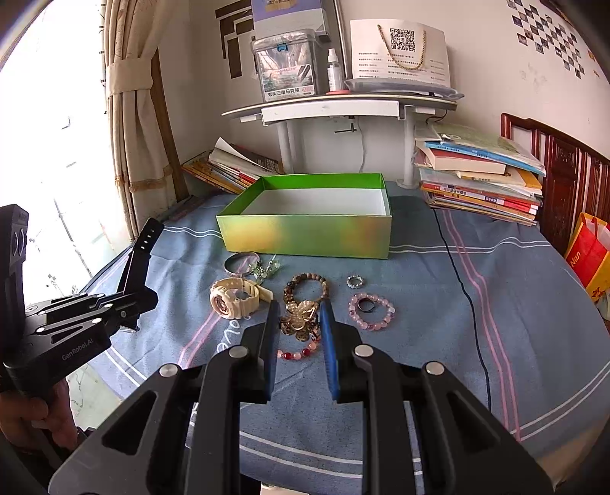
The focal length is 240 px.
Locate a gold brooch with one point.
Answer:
[301, 318]

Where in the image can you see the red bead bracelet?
(300, 355)

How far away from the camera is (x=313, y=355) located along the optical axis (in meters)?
0.225

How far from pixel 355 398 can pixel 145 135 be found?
2.074 feet

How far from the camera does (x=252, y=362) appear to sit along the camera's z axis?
0.075 metres

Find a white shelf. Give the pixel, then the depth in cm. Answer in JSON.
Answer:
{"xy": [336, 107], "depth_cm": 34.1}

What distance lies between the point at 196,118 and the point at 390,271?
73.6 cm

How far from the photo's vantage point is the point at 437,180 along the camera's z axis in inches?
15.61

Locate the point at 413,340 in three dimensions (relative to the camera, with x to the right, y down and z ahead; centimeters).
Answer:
(12.0, 10.0, 21.8)

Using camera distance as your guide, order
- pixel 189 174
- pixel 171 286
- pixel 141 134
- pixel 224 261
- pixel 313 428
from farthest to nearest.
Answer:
pixel 189 174 > pixel 141 134 > pixel 224 261 > pixel 171 286 > pixel 313 428

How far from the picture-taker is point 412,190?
21.31 inches

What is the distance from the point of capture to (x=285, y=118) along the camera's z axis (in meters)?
0.376

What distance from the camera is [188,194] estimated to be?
0.656m

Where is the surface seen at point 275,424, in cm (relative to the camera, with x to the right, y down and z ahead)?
(-2.3, 15.7, 16.4)

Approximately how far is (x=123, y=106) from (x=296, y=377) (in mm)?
628

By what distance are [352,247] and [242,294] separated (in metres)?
0.170

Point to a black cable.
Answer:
(469, 300)

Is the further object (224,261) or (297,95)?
(297,95)

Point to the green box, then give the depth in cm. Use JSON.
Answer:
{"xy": [305, 236], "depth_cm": 34.8}

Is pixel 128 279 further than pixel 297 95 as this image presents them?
No

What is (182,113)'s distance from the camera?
57.1 centimetres

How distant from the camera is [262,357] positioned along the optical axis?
77 mm

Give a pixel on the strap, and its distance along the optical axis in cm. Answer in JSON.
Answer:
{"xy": [143, 248], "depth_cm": 17.9}
